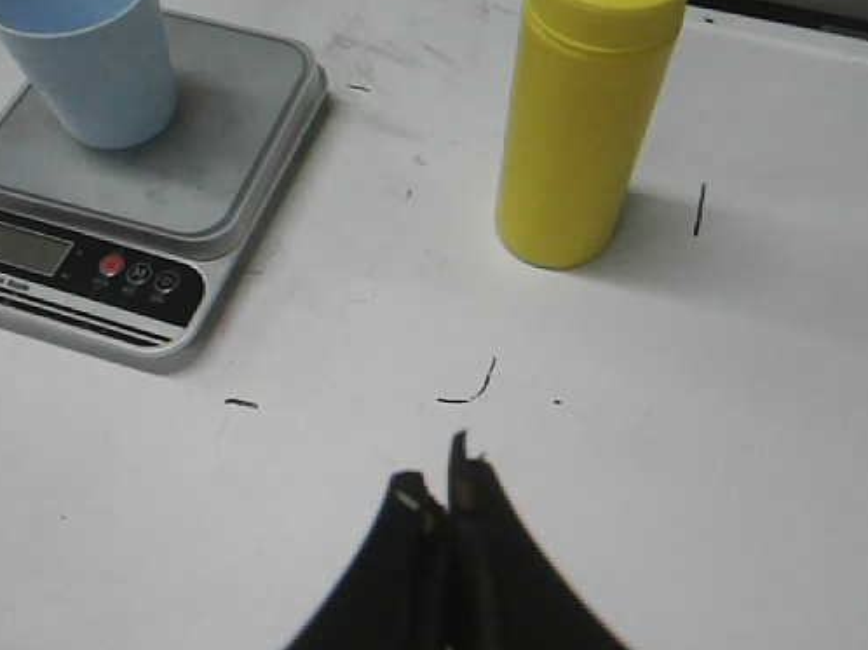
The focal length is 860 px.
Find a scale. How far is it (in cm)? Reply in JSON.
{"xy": [107, 253], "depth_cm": 41.8}
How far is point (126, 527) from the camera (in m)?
0.369
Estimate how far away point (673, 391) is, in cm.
40.9
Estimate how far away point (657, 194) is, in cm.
47.5
